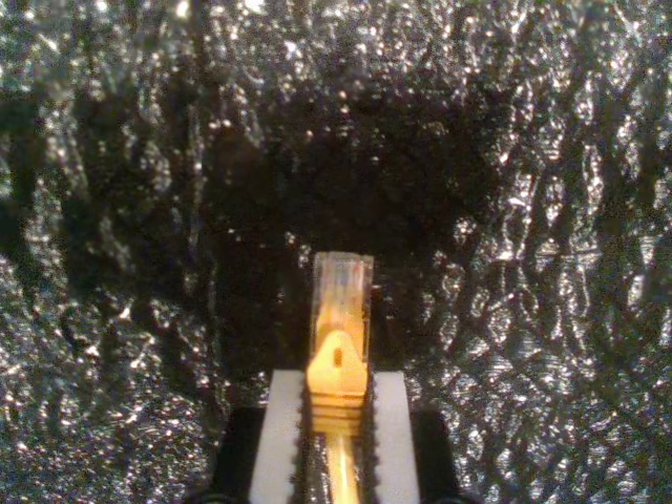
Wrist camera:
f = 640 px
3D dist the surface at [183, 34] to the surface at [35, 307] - 6 cm.
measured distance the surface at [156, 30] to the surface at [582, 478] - 15 cm.
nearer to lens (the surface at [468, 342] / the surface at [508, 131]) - The surface at [508, 131].
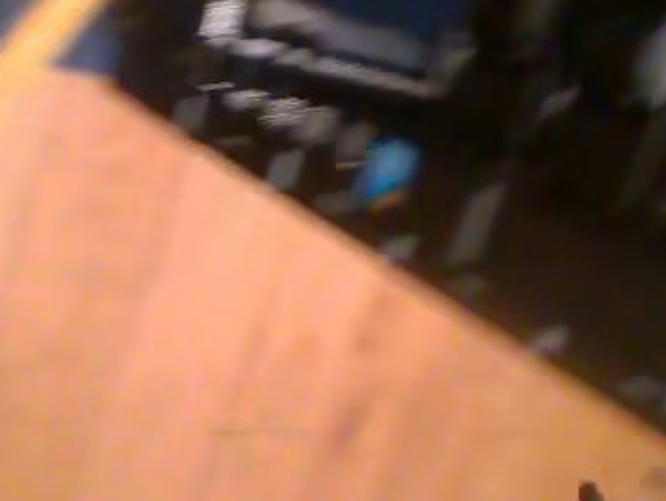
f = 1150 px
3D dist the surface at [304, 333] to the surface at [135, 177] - 10 cm.
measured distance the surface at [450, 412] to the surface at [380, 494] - 5 cm.
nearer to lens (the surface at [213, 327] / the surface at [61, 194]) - The surface at [61, 194].
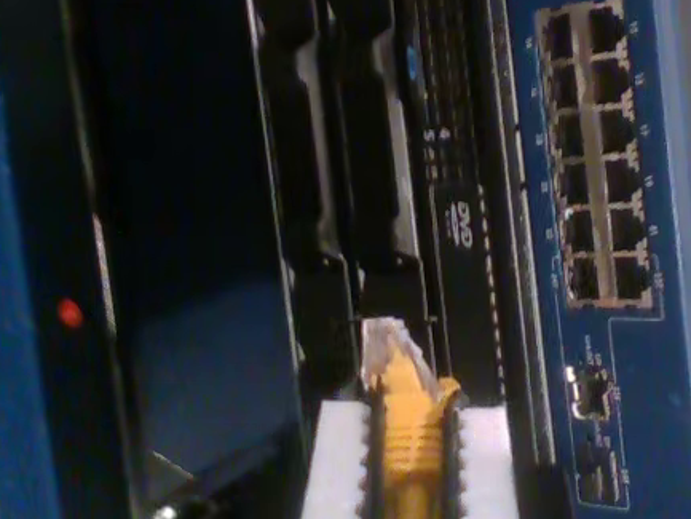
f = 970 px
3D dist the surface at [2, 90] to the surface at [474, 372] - 22 cm.
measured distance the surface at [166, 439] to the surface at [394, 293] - 18 cm.
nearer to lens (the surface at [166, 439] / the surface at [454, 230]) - The surface at [454, 230].
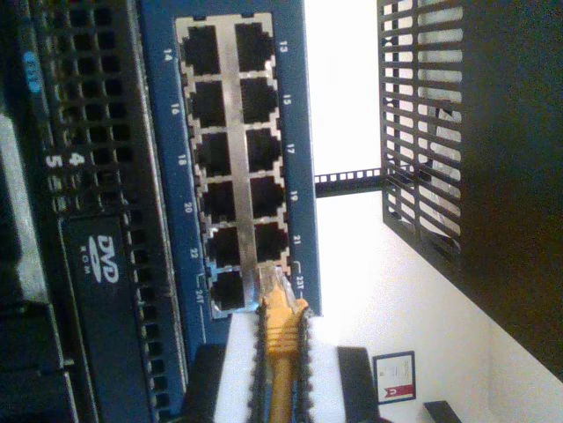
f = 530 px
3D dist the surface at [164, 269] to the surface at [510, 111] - 25 cm.
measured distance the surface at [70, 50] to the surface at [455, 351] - 312 cm.
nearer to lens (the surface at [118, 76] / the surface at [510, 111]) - The surface at [118, 76].
